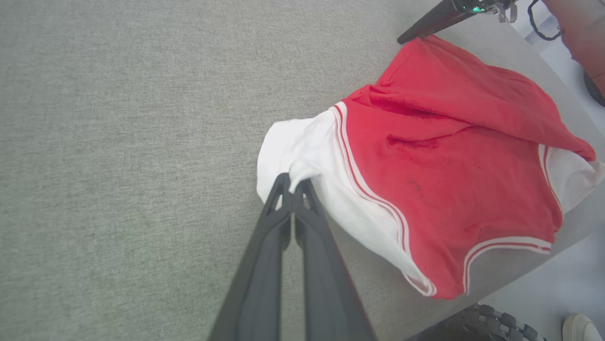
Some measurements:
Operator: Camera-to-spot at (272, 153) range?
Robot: Its depth is about 16.5 cm.
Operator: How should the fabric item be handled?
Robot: Grip the edges and smooth it gently.
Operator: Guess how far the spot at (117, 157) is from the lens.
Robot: 15.8 cm from the camera.
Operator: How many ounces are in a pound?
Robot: 16 ounces
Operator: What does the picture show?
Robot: Black grippers hold a red and white piece of clothing over a grey surface.
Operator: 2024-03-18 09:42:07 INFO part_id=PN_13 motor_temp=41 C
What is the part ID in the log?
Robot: The part ID is PN_13.
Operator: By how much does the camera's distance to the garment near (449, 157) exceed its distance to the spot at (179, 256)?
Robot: The garment near (449, 157) is 8.7 cm farther back.
